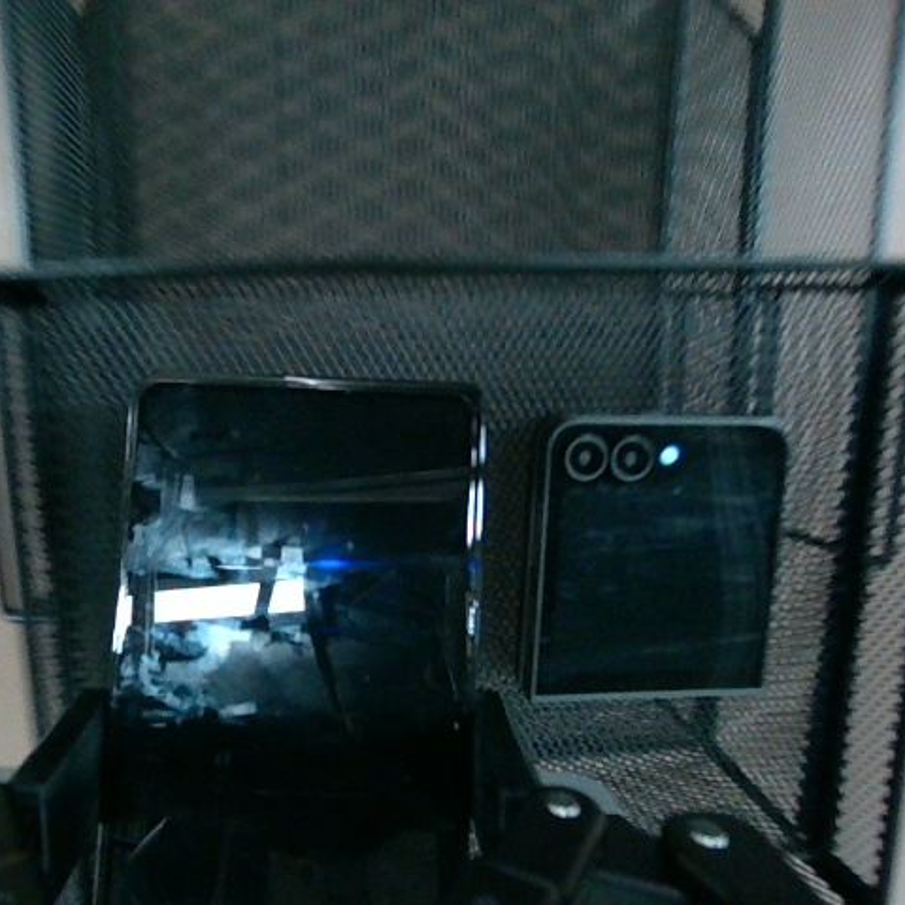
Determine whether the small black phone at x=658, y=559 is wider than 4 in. no
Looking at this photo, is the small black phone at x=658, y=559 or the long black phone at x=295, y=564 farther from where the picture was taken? the small black phone
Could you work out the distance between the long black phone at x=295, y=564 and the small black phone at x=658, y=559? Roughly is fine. 4 in
